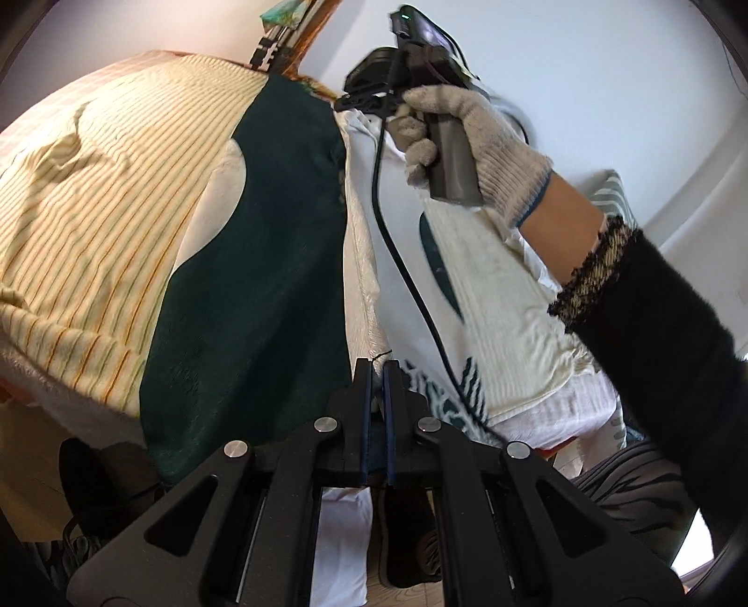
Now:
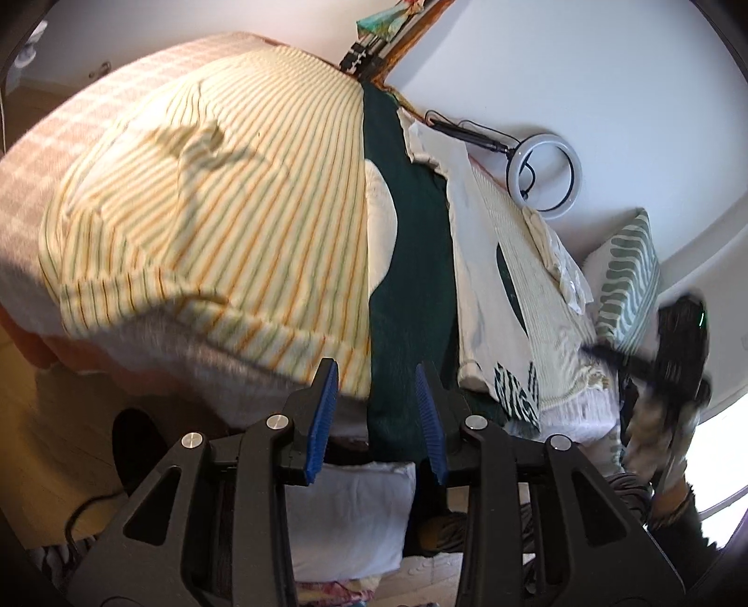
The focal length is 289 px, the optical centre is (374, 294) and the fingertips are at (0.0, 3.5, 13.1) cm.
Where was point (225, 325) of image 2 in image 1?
[15, 325]
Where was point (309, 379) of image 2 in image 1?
[77, 384]
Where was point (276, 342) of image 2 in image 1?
[47, 340]
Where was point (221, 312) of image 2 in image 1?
[13, 311]
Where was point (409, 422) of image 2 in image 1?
[185, 451]
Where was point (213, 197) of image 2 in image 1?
[50, 206]
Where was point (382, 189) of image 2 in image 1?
[235, 164]
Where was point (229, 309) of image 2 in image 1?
[19, 309]
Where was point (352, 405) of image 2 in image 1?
[130, 422]
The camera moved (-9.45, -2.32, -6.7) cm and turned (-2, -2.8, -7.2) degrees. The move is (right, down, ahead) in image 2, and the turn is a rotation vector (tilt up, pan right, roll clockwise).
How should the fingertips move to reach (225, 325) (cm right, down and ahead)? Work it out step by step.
In image 1: (15, 325)
Lens distortion: too large to triangulate
Depth: about 12.3 cm
Right of the camera: about -7.1 cm
Down from the camera: about 1.5 cm
Offset = (right, down, depth) - fingertips = (-7.1, 1.5, 12.3) - (0.0, 3.5, 13.1) = (-7.1, -2.0, -0.8) cm
If I closed now, would that point be between the fingertips? no
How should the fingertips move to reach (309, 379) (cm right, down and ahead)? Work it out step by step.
In image 1: (77, 384)
Lens distortion: too large to triangulate
Depth: about 14.2 cm
Right of the camera: about -3.4 cm
Down from the camera: about 4.4 cm
Offset = (right, down, depth) - fingertips = (-3.4, 4.4, 14.2) - (0.0, 3.5, 13.1) = (-3.4, 0.9, 1.1) cm
If I closed now, would that point be between the fingertips? maybe
